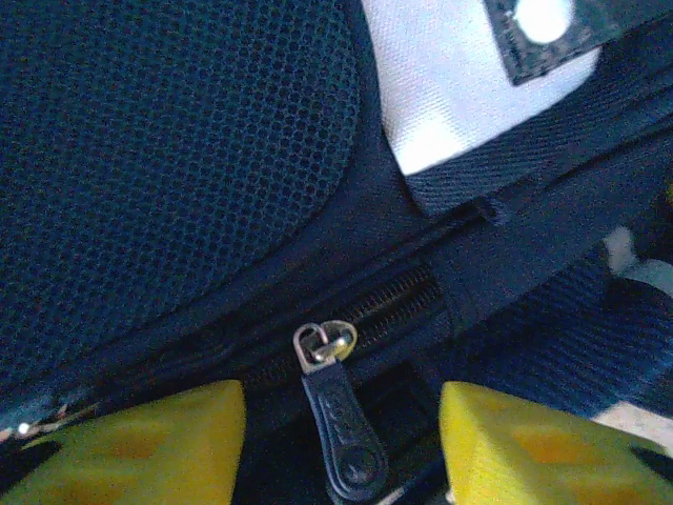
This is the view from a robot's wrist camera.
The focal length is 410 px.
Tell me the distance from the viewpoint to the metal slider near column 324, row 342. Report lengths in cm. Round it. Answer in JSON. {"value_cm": 10}
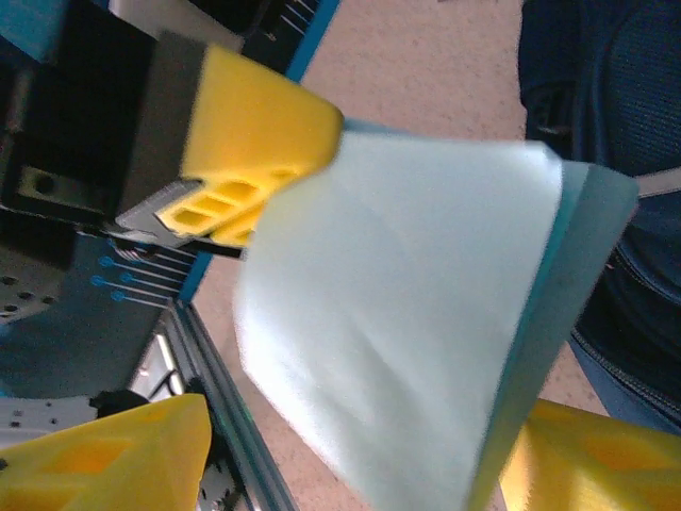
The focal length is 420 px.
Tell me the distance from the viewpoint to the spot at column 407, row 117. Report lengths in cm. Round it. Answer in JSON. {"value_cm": 43}
